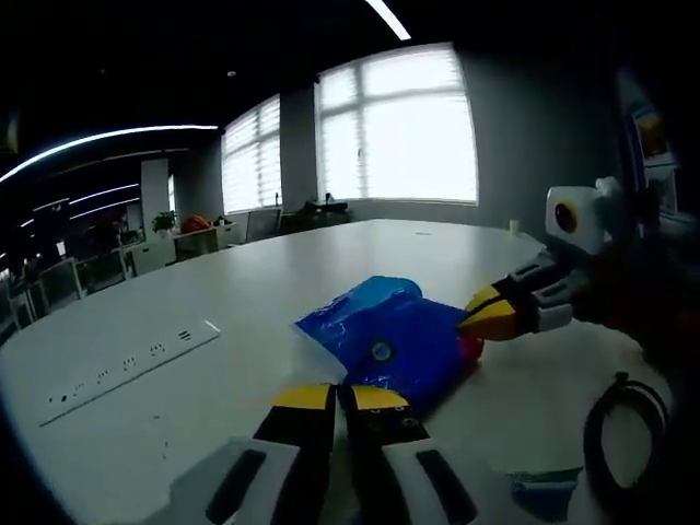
Guess how far the spot at pixel column 226, row 195 is from the lens. Measure in feet. Digits only.
Answer:
13.3
Could you tell me how far apart the spot at pixel column 331, row 185 and the spot at pixel column 482, row 420 really are? Measure in feet. Digits only.
Answer:
9.4
I'd like the distance from the camera to the spot at pixel column 441, row 205. Measure in feet. Digits only.
Answer:
6.6
